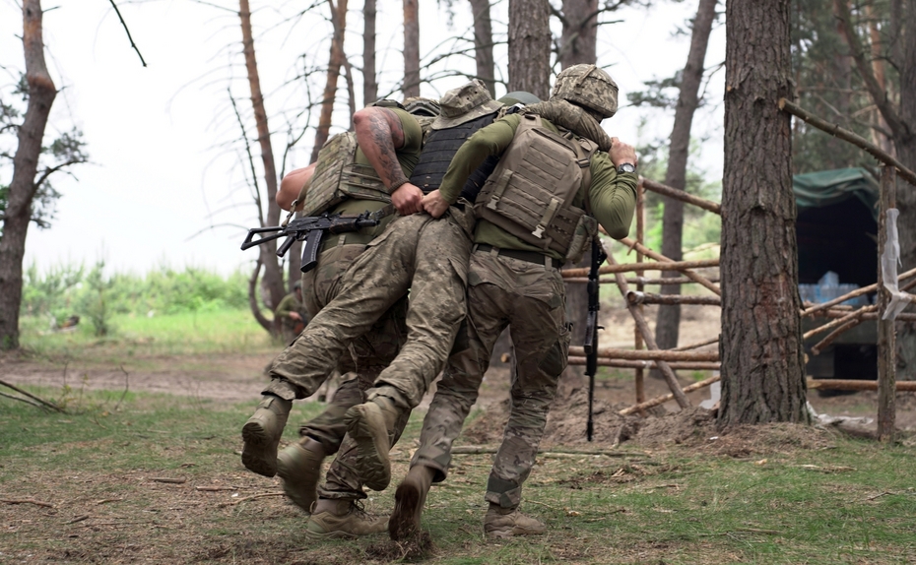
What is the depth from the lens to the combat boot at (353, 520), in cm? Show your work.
Edge pixels: (309, 517), (388, 520)
Actual size parallel to the image plane ~ 33.8 cm
Size in pixels = sqrt((388 - 309)**2 + (520 - 517)**2) = 79 px
Focal length ~ 1690 px
Distance from the camera = focal length * actual size / size in pixels = 1690 * 33.8 / 79 = 723.1 cm
